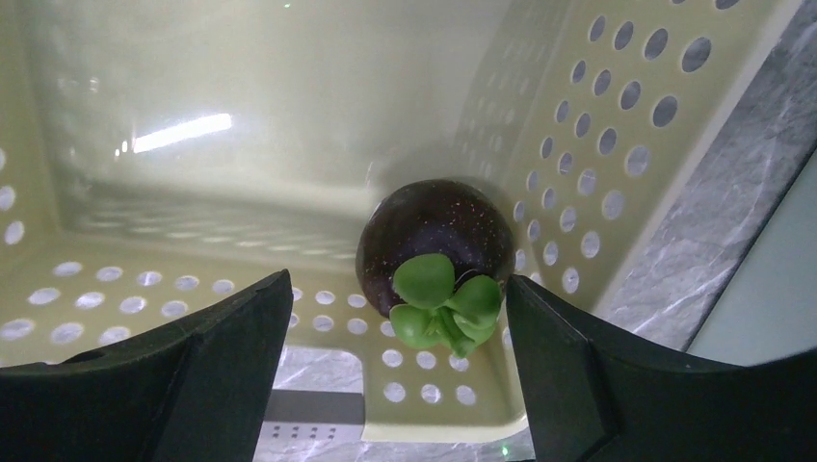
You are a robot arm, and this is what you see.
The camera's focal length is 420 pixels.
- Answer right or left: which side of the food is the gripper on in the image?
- Left
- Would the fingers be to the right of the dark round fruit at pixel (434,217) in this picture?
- No
